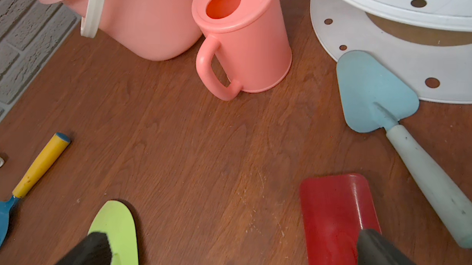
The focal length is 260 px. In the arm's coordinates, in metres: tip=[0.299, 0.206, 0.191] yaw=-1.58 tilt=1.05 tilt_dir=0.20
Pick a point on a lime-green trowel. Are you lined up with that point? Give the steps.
Lime-green trowel: pixel (117, 240)
Where the gripper would land if lowered vertically: (302, 262)
Gap right in the image ≈ -0.213 m
Gap up in the image ≈ 0.021 m
Image right, in the arm's axes = (cos(yaw), sin(yaw)) = (cos(-1.58), sin(-1.58)) = (-0.009, -1.000)
Image up, in the arm's axes = (-sin(yaw), cos(yaw)) = (1.000, -0.009)
Move = gap right × image right + gap up × image up = -0.213 × (-0.009, -1.000) + 0.021 × (1.000, -0.009) = (0.023, 0.213) m
Goal = tip + move = (0.299, 0.206) + (0.023, 0.213) = (0.322, 0.419) m
Distance to move = √(0.023² + 0.213²) = 0.214 m
Lined up (within 0.02 m)? 0.214 ≥ 0.02, so no
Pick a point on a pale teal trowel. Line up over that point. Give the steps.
Pale teal trowel: pixel (374, 95)
Where the gripper would land if lowered vertically: (302, 262)
Gap right in the image ≈ 0.097 m
Gap up in the image ≈ 0.146 m
Image right, in the arm's axes = (cos(yaw), sin(yaw)) = (cos(-1.58), sin(-1.58)) = (-0.009, -1.000)
Image up, in the arm's axes = (-sin(yaw), cos(yaw)) = (1.000, -0.009)
Move = gap right × image right + gap up × image up = 0.097 × (-0.009, -1.000) + 0.146 × (1.000, -0.009) = (0.145, -0.098) m
Goal = tip + move = (0.299, 0.206) + (0.145, -0.098) = (0.444, 0.108) m
Distance to move = √(0.145² + (-0.098)²) = 0.175 m
Lined up to begin with (within 0.02 m)? 0.175 ≥ 0.02, so no
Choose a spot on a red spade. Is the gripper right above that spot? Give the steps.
Red spade: pixel (332, 223)
Where the gripper would land if lowered vertically: (302, 262)
Gap right in the image ≈ 0.032 m
Gap up in the image ≈ 0.028 m
Image right, in the arm's axes = (cos(yaw), sin(yaw)) = (cos(-1.58), sin(-1.58)) = (-0.009, -1.000)
Image up, in the arm's axes = (-sin(yaw), cos(yaw)) = (1.000, -0.009)
Move = gap right × image right + gap up × image up = 0.032 × (-0.009, -1.000) + 0.028 × (1.000, -0.009) = (0.028, -0.032) m
Goal = tip + move = (0.299, 0.206) + (0.028, -0.032) = (0.327, 0.174) m
Distance to move = √(0.028² + (-0.032)²) = 0.043 m
Lined up (within 0.02 m)? 0.043 ≥ 0.02, so no
